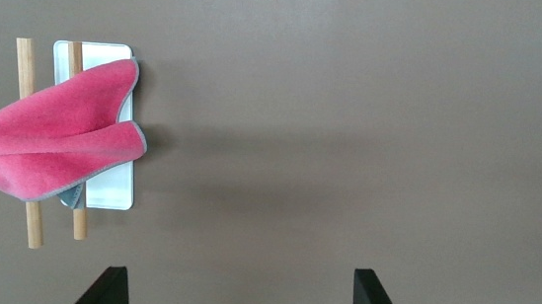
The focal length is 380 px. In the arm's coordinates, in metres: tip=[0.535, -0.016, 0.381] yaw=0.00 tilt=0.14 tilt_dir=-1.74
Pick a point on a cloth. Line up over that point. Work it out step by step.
Cloth: at (37, 149)
Where the gripper would land: (265, 114)
Gap right in the image ≈ -0.234 m
Gap up in the image ≈ -0.006 m
Image right, in the arm's axes = (cos(yaw), sin(yaw)) = (cos(0.00), sin(0.00)) = (1.000, 0.000)
Image up, in the arm's axes = (-sin(yaw), cos(yaw)) = (0.000, 1.000)
Move = gap right × image right + gap up × image up = -0.234 × (1.000, 0.000) + (-0.006) × (0.000, 1.000) = (-0.234, -0.006) m
New position = tip + move = (0.535, -0.016) + (-0.234, -0.006) = (0.301, -0.022) m
Distance to move = √((-0.234)² + (-0.006)²) = 0.234 m
Lined up already (within 0.02 m)? 0.234 ≥ 0.02, so no
